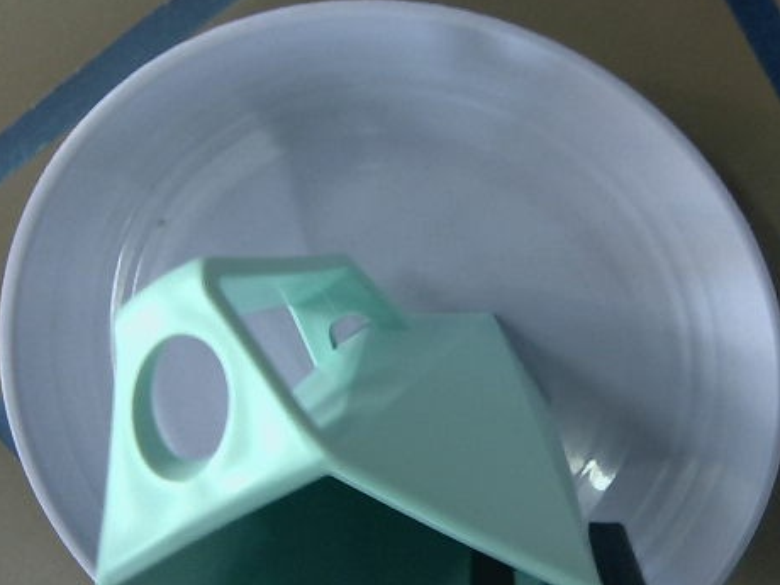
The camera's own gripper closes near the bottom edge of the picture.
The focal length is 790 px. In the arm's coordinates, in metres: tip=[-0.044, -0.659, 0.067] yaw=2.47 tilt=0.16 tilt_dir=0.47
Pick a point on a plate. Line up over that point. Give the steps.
Plate: at (440, 144)
Spot straight below the gripper: (548, 573)
Gap right in the picture ≈ -0.027 m
Gap up in the picture ≈ 0.082 m
Picture right, in the arm's axes = (cos(yaw), sin(yaw)) = (cos(2.47), sin(2.47)) = (-0.783, 0.622)
Picture up, in the arm's axes = (-sin(yaw), cos(yaw)) = (-0.622, -0.783)
Move = gap right × picture right + gap up × picture up = -0.027 × (-0.783, 0.622) + 0.082 × (-0.622, -0.783) = (-0.030, -0.081) m
New position = tip + move = (-0.044, -0.659) + (-0.030, -0.081) = (-0.074, -0.740) m
Length of the move = √((-0.030)² + (-0.081)²) = 0.086 m
Lined up to begin with (within 0.02 m)? 0.086 ≥ 0.02, so no
